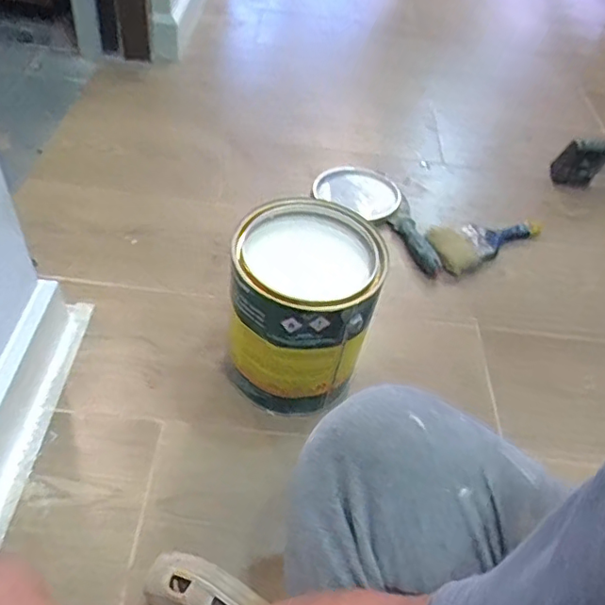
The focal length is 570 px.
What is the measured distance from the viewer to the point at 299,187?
1.032 metres

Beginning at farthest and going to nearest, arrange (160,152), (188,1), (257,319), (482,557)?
(188,1)
(160,152)
(257,319)
(482,557)

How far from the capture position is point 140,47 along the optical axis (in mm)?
1309

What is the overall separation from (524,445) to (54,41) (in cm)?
129.4

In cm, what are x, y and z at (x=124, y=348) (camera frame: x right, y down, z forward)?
(-23.0, 5.9, 73.5)

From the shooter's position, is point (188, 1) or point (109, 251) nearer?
point (109, 251)

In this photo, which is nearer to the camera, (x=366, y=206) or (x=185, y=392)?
(x=185, y=392)

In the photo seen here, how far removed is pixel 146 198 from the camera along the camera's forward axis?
0.926m

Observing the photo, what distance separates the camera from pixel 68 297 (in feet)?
2.519

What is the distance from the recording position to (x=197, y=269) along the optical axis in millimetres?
846

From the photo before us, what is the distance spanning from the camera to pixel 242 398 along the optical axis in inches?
27.19

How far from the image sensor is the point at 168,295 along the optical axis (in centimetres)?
79.6

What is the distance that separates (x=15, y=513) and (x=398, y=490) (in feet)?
1.402

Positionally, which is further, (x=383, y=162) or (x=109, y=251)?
(x=383, y=162)

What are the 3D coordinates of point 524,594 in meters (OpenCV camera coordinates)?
(0.093, 0.122, 0.239)

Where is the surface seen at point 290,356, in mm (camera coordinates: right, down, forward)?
(-12, 57, 601)

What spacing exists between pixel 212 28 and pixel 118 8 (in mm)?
243

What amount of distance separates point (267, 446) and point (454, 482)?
33.6 cm

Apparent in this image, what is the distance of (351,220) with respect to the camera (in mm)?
638

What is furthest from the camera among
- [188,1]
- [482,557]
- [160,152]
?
[188,1]

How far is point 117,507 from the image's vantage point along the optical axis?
58.8cm

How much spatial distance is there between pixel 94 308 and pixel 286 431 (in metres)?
0.311

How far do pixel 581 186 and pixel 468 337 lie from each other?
18.27 inches
